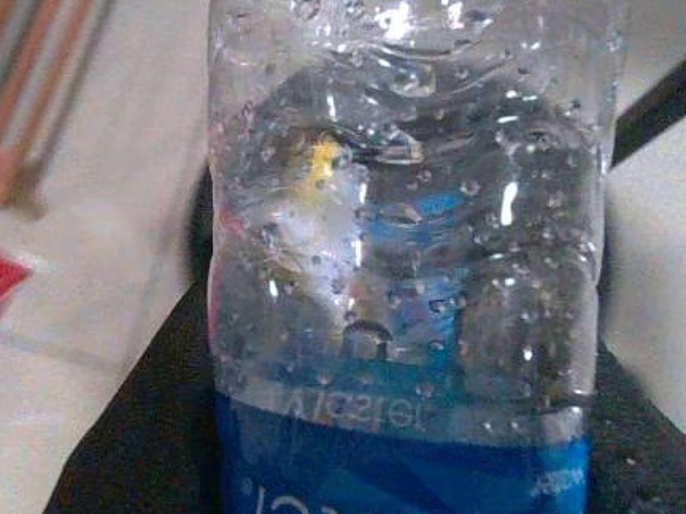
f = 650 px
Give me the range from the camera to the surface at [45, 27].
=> 606 mm
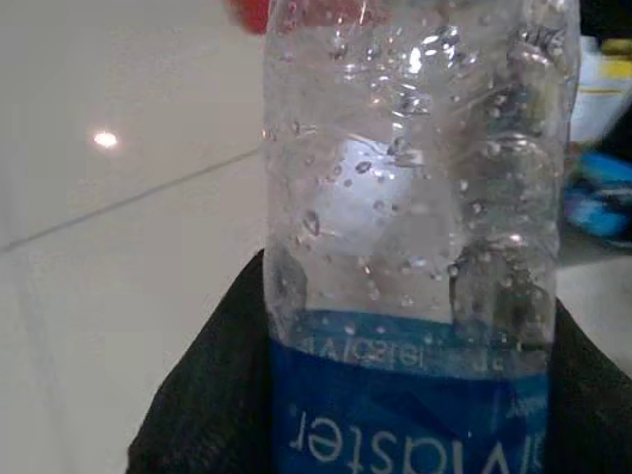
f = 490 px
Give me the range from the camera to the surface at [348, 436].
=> 60 mm
